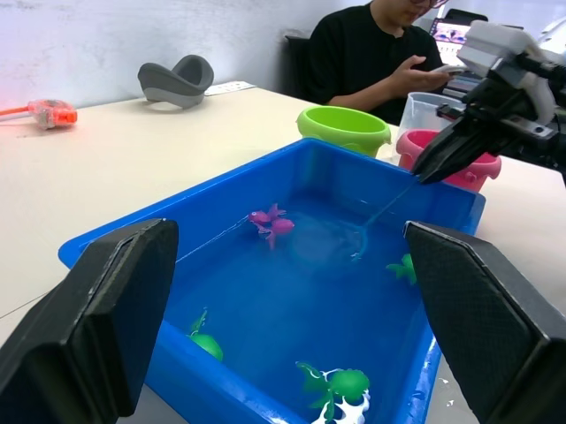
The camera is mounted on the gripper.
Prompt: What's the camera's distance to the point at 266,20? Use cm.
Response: 91.4cm.

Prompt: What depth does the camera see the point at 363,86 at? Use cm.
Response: 98.5cm.

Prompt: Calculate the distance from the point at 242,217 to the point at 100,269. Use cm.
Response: 27.2cm.

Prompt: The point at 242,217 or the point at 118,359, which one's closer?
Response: The point at 118,359.

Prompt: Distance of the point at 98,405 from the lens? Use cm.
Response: 6.0cm.

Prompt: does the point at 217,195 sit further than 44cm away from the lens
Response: No.

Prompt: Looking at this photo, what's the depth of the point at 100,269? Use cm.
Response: 6.3cm.

